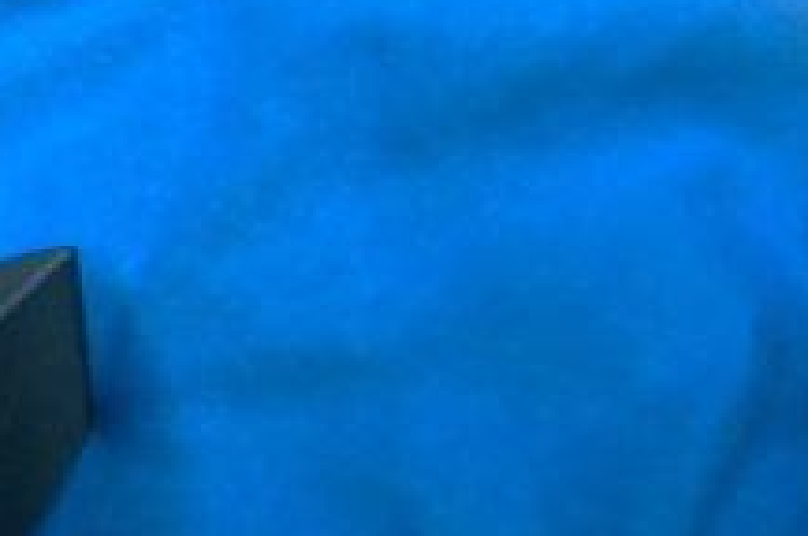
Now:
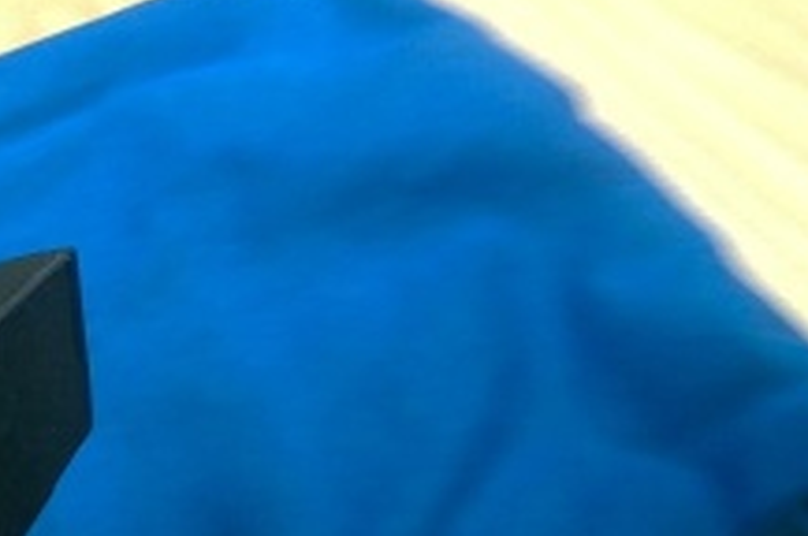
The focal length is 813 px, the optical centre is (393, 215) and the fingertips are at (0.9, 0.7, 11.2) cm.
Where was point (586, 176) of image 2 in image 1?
out of view
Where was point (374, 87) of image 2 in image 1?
out of view
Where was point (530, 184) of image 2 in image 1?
[752, 76]
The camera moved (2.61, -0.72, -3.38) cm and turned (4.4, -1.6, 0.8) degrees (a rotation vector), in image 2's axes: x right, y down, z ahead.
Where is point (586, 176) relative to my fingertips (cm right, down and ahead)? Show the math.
Match in image 1: out of view, so can't triangulate
Depth ≈ 14.3 cm
Right of the camera = (x − centre x) × depth / focal length = (586 − 393) × 14.3 / 813 = 3.4 cm
Down from the camera = (y − centre y) × depth / focal length = (176 − 215) × 14.3 / 813 = -0.7 cm
Offset = (right, down, depth) − fingertips = (3.4, -0.7, 14.3) − (0.9, 0.7, 11.2) = (2.5, -1.4, 3.1) cm
Between the fingers? no
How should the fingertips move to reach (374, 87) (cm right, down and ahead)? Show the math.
Match in image 1: out of view, so can't triangulate
Depth ≈ 15.5 cm
Right of the camera = (x − centre x) × depth / focal length = (374 − 393) × 15.5 / 813 = -0.4 cm
Down from the camera = (y − centre y) × depth / focal length = (87 − 215) × 15.5 / 813 = -2.4 cm
Offset = (right, down, depth) − fingertips = (-0.4, -2.4, 15.5) − (0.9, 0.7, 11.2) = (-1.3, -3.1, 4.3) cm
Between the fingers? no
